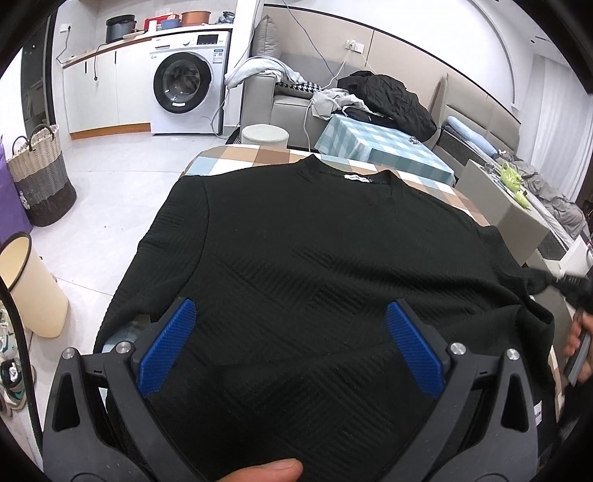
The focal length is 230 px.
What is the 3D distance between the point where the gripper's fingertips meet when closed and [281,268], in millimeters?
132

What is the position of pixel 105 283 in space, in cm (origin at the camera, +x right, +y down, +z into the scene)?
(-75.5, 18.8, 69.9)

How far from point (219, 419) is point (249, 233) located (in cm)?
22.6

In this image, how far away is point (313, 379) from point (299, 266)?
13.2 centimetres

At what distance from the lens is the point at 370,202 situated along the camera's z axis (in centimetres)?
43.8

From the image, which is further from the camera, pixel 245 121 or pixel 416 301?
pixel 245 121

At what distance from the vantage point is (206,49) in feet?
3.92

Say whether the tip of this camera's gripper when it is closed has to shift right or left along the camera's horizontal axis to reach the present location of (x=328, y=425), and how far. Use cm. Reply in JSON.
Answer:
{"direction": "right", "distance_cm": 3.4}

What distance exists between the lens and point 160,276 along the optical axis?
9.05 inches

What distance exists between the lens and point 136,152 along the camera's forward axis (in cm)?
146.6

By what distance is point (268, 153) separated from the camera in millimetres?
545

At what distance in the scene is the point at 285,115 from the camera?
1.42 m

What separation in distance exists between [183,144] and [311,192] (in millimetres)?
1676

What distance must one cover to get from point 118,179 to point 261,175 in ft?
4.48

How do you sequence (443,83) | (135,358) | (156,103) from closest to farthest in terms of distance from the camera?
(135,358) → (156,103) → (443,83)

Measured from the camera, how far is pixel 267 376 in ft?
0.57

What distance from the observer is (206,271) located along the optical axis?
0.803 ft

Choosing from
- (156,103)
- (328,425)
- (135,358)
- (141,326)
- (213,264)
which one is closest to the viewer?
(135,358)

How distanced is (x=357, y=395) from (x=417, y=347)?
138mm

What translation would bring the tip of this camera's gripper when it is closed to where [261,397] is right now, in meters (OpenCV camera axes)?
(-0.024, 0.102, 0.029)

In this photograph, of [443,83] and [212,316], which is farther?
[443,83]

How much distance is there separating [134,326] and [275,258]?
0.18 metres

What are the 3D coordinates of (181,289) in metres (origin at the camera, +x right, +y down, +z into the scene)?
(-0.116, 0.056, 0.223)

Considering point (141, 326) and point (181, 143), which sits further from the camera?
point (181, 143)

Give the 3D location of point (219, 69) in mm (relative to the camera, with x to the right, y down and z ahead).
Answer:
(-526, -1266, 1330)

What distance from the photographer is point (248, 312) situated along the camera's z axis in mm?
221

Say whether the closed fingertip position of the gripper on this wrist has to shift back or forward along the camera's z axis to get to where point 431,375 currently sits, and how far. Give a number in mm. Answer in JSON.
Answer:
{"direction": "back", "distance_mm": 67}
